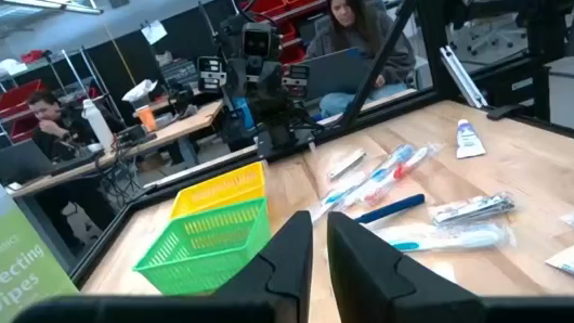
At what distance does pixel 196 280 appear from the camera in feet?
1.322

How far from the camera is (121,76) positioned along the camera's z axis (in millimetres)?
4046

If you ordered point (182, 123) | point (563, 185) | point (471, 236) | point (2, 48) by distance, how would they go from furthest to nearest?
point (2, 48), point (182, 123), point (563, 185), point (471, 236)

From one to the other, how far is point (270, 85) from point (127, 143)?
1907 millimetres

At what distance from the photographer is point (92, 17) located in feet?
13.008

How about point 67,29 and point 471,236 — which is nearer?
point 471,236

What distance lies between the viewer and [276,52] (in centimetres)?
59.8

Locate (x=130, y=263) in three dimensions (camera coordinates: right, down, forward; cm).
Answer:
(-24.9, 16.3, 55.2)

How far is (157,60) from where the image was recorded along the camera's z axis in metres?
4.074

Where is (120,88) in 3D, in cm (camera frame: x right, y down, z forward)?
(-192.6, -84.4, 405.9)

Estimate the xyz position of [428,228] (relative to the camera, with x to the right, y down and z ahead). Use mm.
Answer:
(155, 73, 382)

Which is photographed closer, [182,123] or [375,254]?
[375,254]

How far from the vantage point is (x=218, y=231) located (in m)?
0.493

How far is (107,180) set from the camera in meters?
2.587

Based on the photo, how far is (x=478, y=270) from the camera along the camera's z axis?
30.7 cm

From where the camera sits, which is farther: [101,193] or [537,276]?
[101,193]

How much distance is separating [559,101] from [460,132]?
245.5cm

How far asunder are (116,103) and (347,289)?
458.5 cm

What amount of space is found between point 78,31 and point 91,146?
7.758ft

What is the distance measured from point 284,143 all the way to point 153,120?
1.885 m

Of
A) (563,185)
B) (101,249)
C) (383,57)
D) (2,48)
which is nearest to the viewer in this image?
(563,185)

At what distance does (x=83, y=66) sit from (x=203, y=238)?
427.7cm

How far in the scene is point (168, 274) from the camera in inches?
15.87
